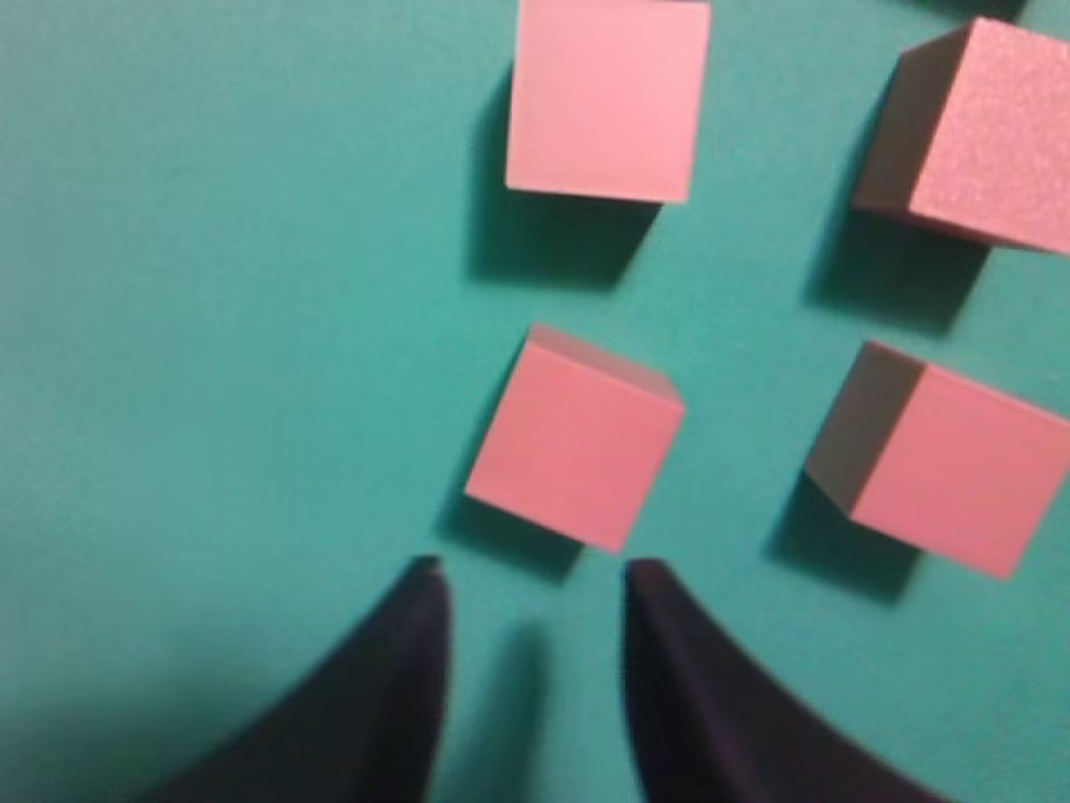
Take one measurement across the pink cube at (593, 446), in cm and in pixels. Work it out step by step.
Physical size ≈ 3.0 cm
Edges: (499, 407), (656, 473)
Size in pixels = sqrt((656 - 499)^2 + (473 - 407)^2) = 170 px
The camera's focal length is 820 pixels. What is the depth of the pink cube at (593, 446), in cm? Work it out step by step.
Depth = focal length * physical size / size in pixels = 820 * 3.0 / 170 = 14.5 cm
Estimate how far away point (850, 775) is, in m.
0.069
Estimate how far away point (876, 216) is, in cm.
16.1
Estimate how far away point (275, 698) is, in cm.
18.8
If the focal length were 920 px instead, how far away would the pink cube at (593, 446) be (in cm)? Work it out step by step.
Depth = focal length * physical size / size in pixels = 920 * 3.0 / 170 = 16.2 cm
